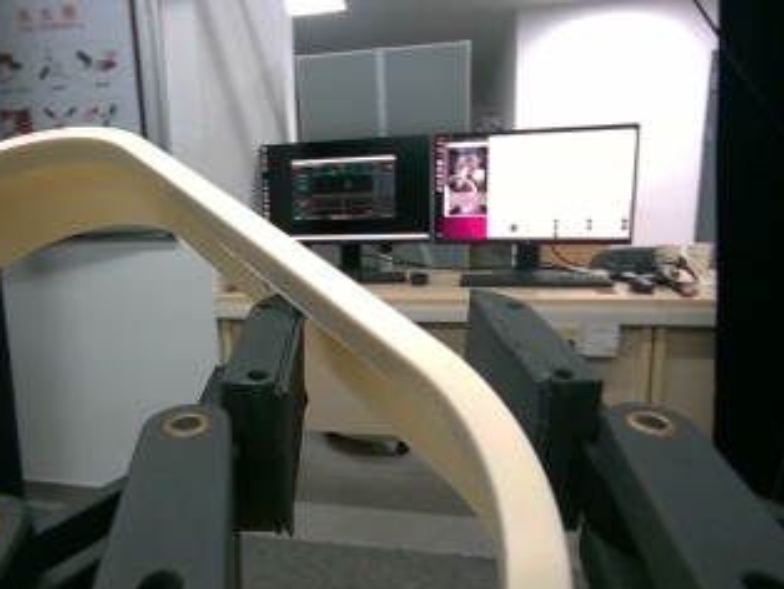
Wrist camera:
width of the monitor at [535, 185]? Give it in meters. 0.34
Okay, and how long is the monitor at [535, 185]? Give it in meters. 0.58
